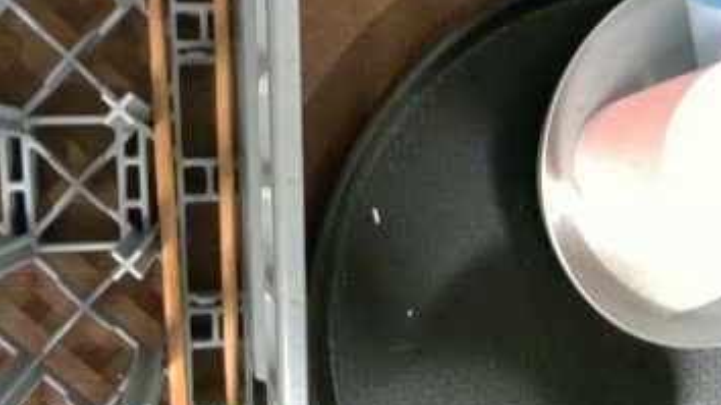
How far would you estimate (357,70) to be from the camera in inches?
12.70

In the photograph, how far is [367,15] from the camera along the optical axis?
12.70 inches

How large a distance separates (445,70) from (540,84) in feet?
0.17

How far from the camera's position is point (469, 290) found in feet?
1.11

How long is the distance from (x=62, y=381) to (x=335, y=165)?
16.3 cm

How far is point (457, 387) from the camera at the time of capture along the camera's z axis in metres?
0.34

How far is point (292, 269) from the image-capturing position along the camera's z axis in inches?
8.60

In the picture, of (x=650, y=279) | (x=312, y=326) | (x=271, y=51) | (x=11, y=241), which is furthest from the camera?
(x=650, y=279)

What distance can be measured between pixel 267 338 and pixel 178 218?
0.08 meters

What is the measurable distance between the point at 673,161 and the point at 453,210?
101mm

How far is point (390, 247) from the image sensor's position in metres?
0.33

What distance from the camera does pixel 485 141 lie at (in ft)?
1.11

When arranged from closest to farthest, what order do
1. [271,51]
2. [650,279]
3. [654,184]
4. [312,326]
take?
[271,51]
[654,184]
[312,326]
[650,279]

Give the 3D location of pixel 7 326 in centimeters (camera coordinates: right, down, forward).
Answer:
(-16.5, 5.8, 29.0)

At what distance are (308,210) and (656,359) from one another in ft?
0.68

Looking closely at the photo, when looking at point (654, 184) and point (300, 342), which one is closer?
point (300, 342)

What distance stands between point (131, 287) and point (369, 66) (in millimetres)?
155

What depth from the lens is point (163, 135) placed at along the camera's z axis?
0.28 m

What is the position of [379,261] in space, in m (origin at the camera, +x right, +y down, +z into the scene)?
(0.009, 0.029, 0.327)

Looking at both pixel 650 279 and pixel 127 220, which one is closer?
pixel 127 220

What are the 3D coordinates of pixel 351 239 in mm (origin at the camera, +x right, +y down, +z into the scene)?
(-5, 18, 323)

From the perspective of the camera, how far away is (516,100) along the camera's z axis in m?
0.34

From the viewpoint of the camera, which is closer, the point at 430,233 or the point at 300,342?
the point at 300,342
